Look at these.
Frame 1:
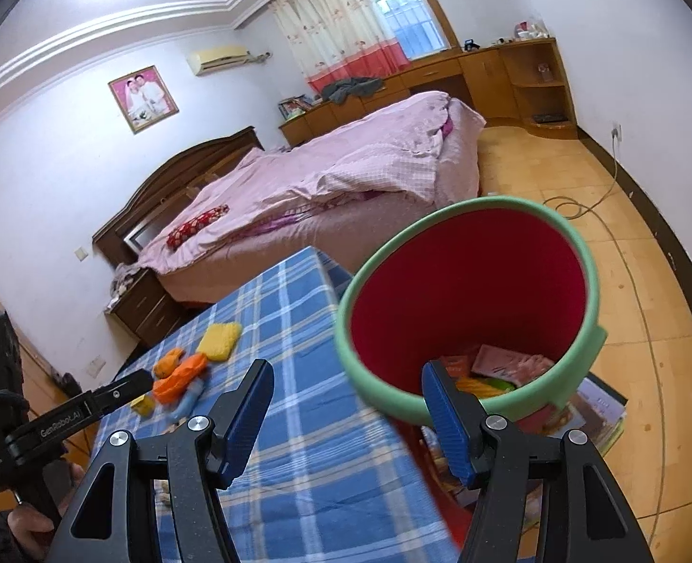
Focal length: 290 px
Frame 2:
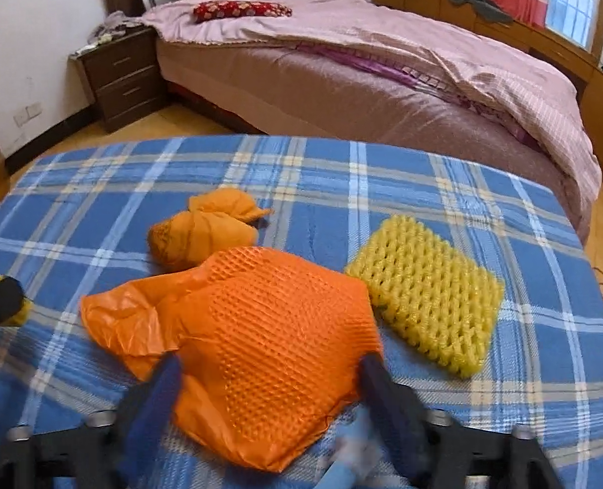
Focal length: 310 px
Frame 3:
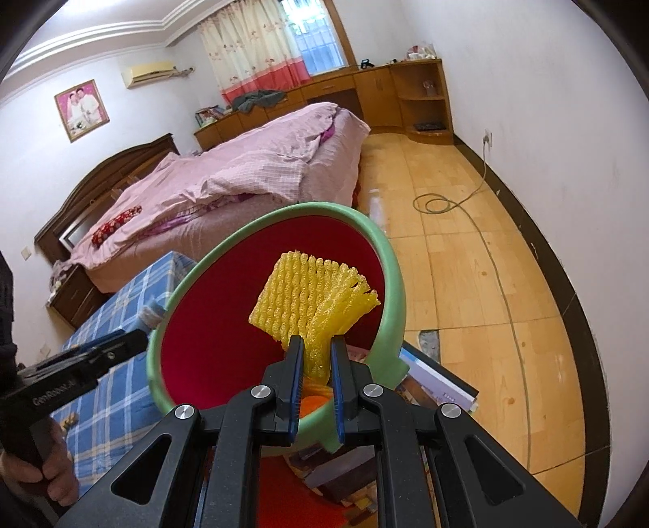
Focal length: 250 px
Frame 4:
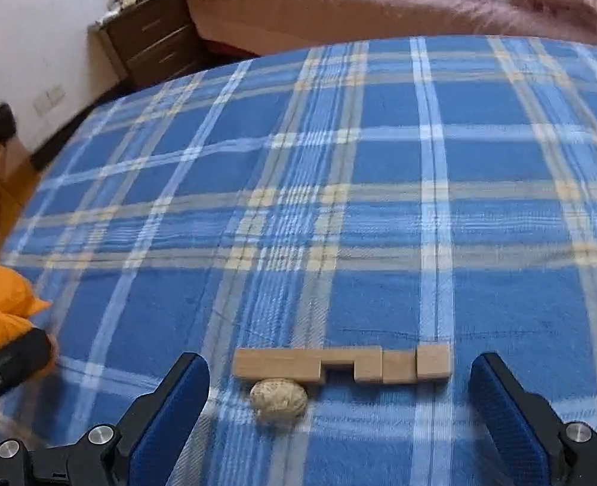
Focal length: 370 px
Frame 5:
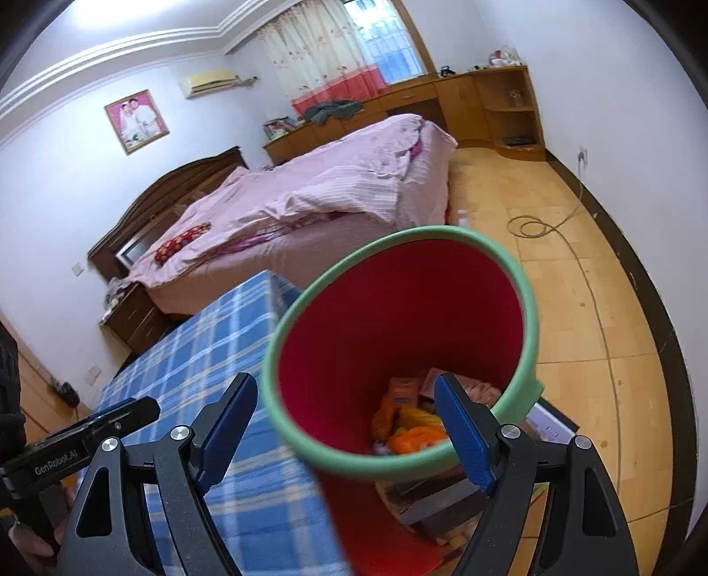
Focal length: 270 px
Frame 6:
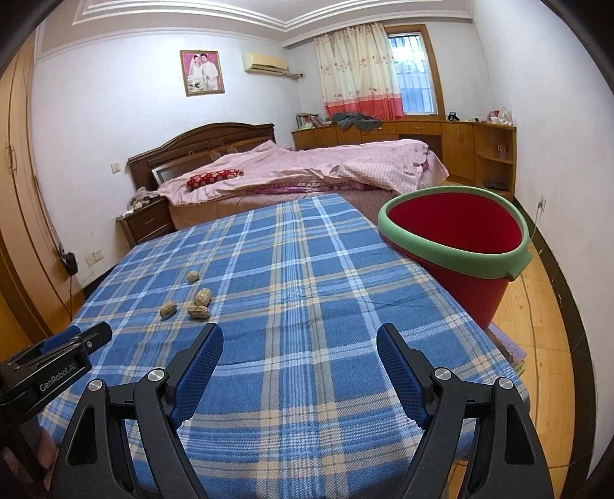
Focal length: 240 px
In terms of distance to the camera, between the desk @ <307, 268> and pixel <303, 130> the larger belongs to pixel <303, 130>.
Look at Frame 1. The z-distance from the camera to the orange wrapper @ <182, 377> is 31 centimeters.
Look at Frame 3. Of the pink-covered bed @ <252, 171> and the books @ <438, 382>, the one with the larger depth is the pink-covered bed.
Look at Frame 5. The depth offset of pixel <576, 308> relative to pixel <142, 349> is -86 centimeters.
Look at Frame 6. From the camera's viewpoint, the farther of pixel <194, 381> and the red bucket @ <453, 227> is the red bucket @ <453, 227>.
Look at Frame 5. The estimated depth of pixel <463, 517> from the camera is 26 centimeters.
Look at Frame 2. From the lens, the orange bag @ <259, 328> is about 11 centimeters away.
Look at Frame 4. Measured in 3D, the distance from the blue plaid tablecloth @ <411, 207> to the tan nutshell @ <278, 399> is 10 centimeters.
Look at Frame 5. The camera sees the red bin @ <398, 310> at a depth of 35 centimeters.
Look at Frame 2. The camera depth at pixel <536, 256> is 17 centimeters.
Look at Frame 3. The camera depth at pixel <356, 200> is 144 centimeters.
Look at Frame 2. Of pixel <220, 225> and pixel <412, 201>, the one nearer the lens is pixel <220, 225>.
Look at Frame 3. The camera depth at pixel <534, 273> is 71 centimeters.
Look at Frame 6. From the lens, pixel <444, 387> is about 6 centimeters away.
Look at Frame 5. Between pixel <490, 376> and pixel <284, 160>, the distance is 363 centimeters.
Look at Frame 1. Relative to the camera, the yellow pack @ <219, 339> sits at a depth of 38 centimeters.
